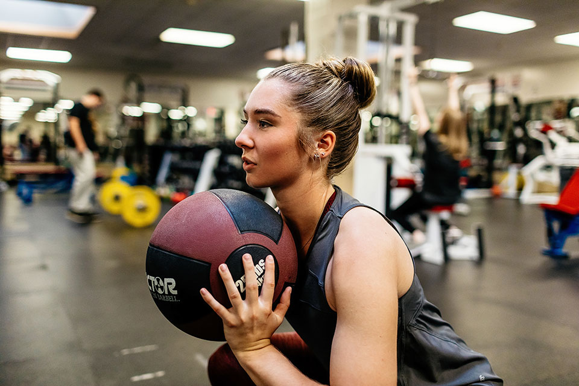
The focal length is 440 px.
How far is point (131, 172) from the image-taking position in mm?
6559

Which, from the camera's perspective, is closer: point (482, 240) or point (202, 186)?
point (482, 240)

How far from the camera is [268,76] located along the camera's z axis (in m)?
0.89

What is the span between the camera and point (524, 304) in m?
2.51

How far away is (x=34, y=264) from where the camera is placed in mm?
3178

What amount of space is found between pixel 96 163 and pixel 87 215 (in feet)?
21.8

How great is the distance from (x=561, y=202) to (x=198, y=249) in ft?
11.9

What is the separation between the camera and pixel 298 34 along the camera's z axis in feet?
24.5

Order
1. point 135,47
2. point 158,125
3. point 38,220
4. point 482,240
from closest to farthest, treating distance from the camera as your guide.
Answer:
point 482,240, point 38,220, point 135,47, point 158,125

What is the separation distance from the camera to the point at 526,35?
437cm

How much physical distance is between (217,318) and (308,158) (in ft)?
1.15

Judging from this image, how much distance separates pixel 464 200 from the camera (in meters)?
7.80

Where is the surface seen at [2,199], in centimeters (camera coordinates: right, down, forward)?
(-457, 11, 706)

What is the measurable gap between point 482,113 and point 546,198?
2976 millimetres

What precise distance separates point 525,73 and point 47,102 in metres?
10.1

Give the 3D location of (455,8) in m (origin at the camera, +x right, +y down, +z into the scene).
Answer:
(2.12, -2.37, 5.67)

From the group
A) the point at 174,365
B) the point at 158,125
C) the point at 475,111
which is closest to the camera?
the point at 174,365

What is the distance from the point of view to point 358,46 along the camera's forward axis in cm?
445

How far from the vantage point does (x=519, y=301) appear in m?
2.56

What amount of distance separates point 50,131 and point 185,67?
5795 mm

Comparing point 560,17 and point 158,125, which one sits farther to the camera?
point 158,125

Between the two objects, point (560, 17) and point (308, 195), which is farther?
point (560, 17)

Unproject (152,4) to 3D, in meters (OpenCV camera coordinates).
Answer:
(-1.87, -2.58, 6.06)
